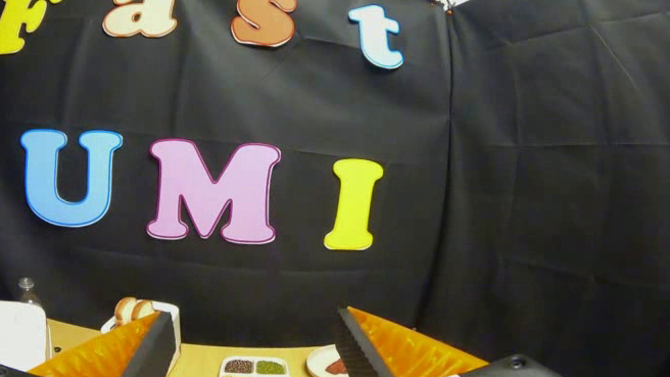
The depth gap between the spot at column 201, row 340 and the farther spot at column 480, row 137 is 18.9 centimeters.
Measured point to point, the spot at column 480, row 137 and the plate at column 328, row 366 are 88.2 centimeters apart.
In camera coordinates, the plate at column 328, row 366 has a depth of 68.9 centimeters.
The actual distance between the spot at column 163, row 276 and the spot at column 28, row 61 is close to 86.2 centimeters.
The spot at column 163, row 276 is at a depth of 79.2 centimeters.
